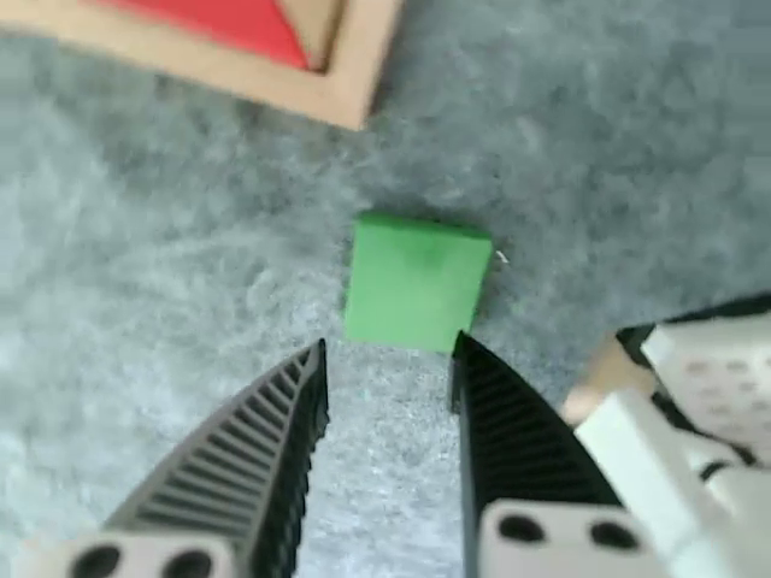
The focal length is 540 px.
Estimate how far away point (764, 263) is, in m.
0.154
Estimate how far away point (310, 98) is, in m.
0.127
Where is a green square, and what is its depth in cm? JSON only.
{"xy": [417, 281], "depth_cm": 14.9}
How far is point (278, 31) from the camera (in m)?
0.121
